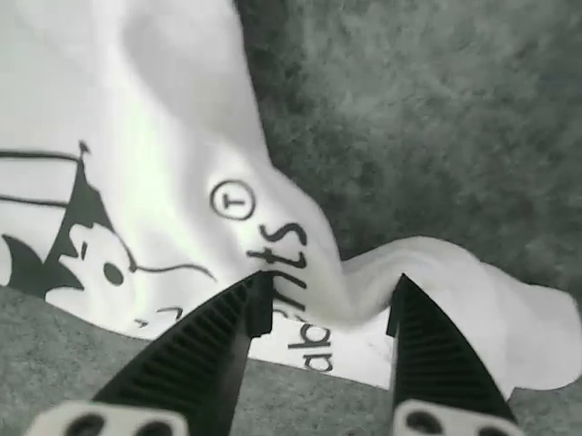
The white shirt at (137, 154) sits 0.13 meters from the camera.
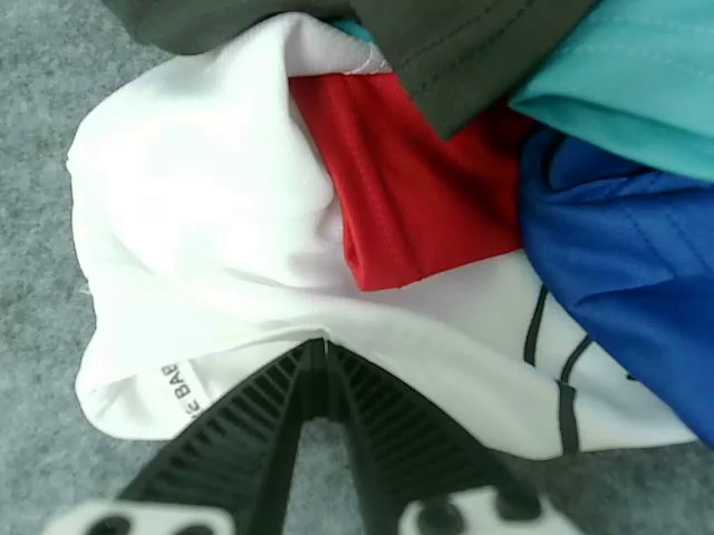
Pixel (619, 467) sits 0.14 meters from the camera.
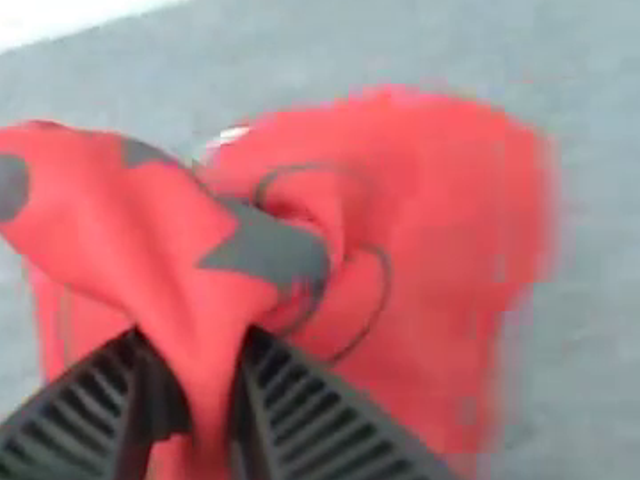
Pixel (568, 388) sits 0.35 meters from the camera.
